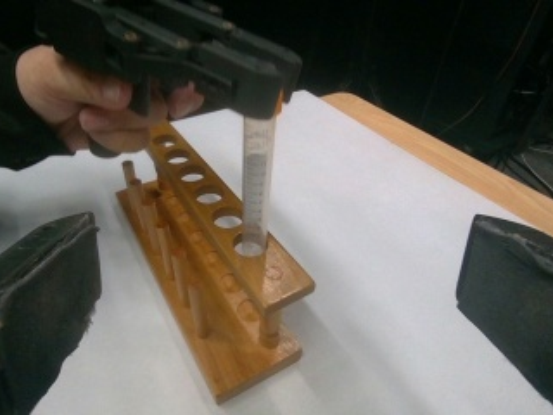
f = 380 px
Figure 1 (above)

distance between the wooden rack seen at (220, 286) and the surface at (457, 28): 139 cm.
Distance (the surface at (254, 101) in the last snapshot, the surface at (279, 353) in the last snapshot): 17 cm.
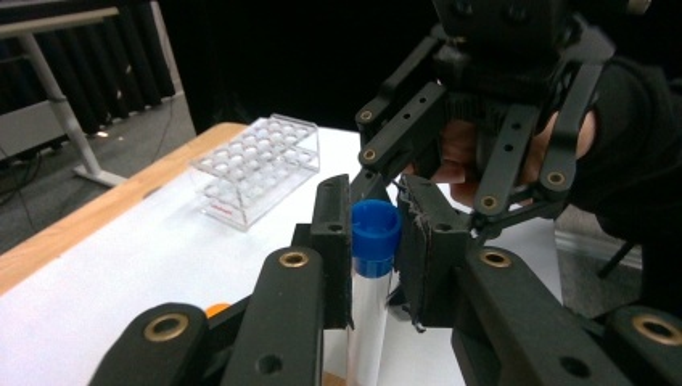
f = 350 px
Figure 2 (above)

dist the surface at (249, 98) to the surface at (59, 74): 122 cm.
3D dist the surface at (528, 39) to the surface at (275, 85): 123 cm.
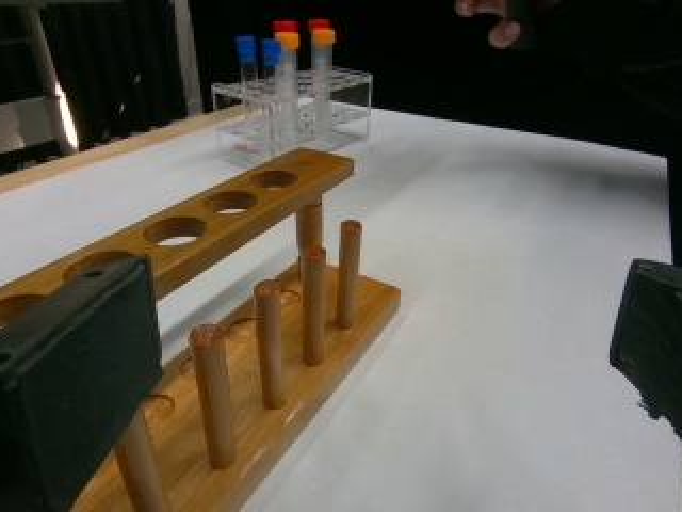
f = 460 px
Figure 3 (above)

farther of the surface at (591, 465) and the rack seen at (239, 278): The rack seen at (239, 278).
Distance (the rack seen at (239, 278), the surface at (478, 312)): 15 cm.
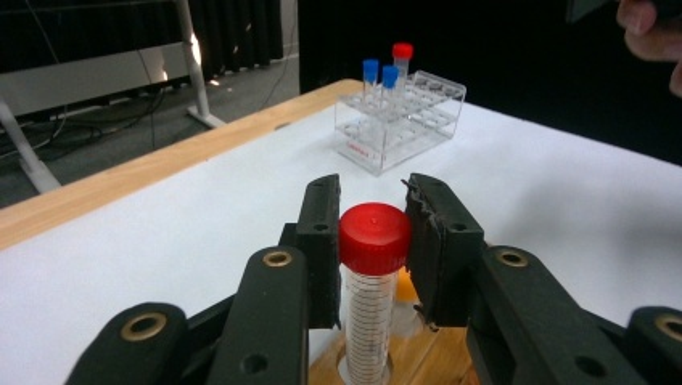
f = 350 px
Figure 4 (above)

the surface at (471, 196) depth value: 38 cm.
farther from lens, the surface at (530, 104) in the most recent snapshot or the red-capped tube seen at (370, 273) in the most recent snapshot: The surface at (530, 104) in the most recent snapshot.
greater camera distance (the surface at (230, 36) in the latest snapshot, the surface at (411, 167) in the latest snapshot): The surface at (230, 36) in the latest snapshot.
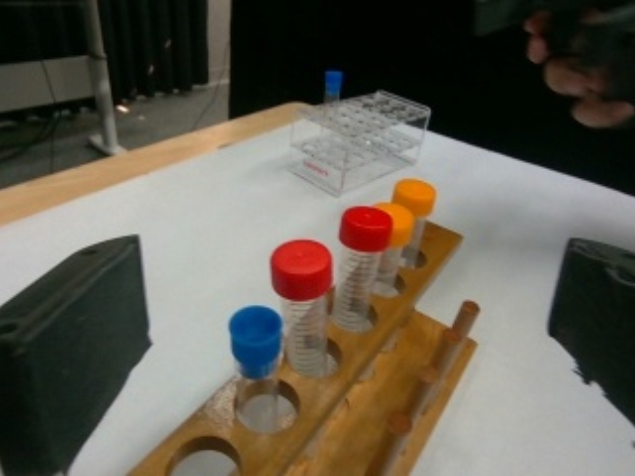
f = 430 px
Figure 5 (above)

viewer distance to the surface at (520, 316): 34 cm.
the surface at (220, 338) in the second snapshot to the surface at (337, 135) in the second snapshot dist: 56 cm.
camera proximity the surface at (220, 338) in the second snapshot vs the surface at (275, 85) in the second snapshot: The surface at (220, 338) in the second snapshot.
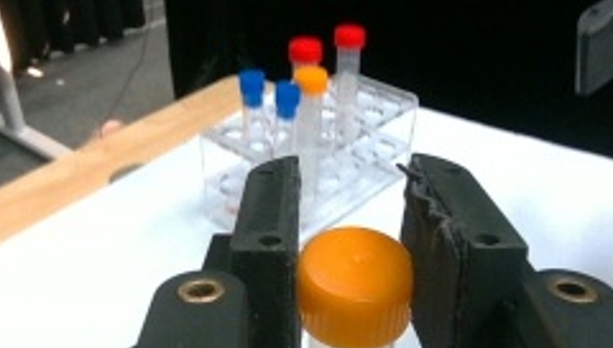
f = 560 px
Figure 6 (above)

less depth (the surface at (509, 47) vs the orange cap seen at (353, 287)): The orange cap seen at (353, 287).
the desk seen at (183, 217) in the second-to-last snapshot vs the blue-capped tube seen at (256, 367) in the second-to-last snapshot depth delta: 26 cm.
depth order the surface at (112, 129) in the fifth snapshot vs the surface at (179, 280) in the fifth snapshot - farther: The surface at (112, 129) in the fifth snapshot.
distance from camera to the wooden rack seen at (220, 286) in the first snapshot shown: 30 cm.
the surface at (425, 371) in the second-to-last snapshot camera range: 19 cm.
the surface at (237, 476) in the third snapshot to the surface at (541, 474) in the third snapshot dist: 12 cm.
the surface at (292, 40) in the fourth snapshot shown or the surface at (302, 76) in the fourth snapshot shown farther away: The surface at (292, 40) in the fourth snapshot shown.
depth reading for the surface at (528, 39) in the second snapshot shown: 13 cm.
